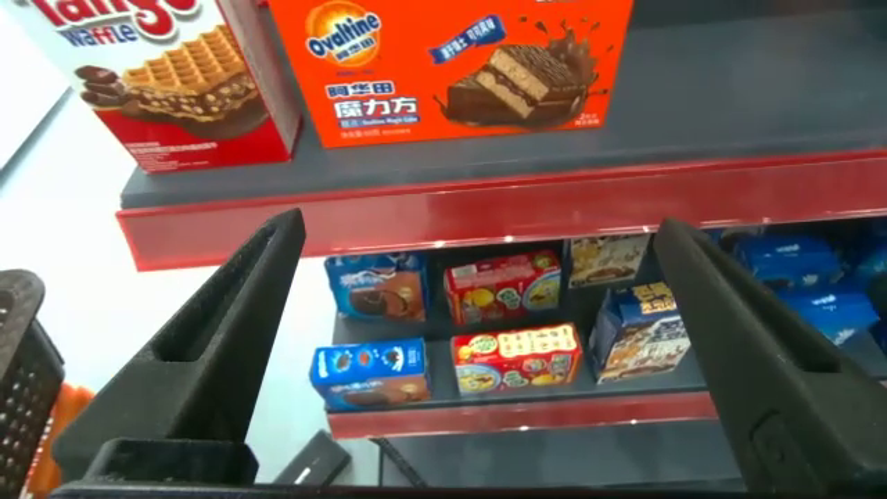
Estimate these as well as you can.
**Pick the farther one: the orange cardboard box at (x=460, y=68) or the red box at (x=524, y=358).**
the red box

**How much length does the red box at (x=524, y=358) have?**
143 mm

